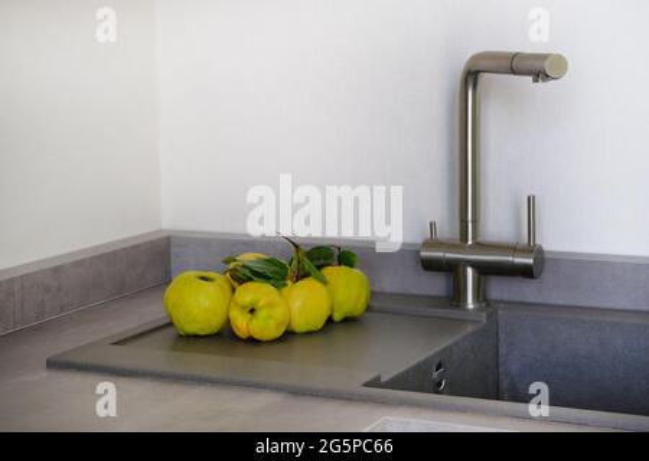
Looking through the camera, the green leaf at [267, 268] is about 231 cm away.
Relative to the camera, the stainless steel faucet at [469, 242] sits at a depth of 243 cm.
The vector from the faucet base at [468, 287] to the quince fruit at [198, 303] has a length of 38 cm.
